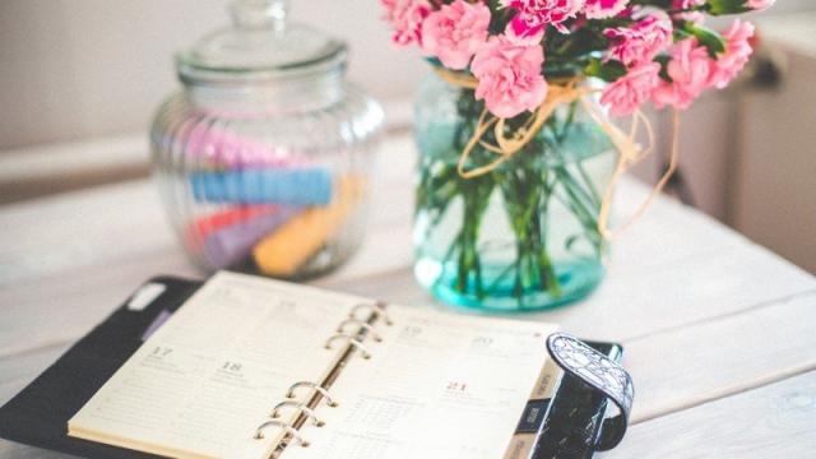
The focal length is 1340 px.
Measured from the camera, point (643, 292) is eight hundred twenty-five millimetres away.
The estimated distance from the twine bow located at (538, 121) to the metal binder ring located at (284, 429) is two hundred thirteen millimetres.
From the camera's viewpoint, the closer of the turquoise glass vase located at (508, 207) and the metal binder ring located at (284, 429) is the metal binder ring.
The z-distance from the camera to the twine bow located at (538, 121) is seven hundred twenty-one millimetres.
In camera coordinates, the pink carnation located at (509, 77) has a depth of six hundred seventy-two millimetres.
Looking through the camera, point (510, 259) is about seven hundred seventy-eight millimetres away.
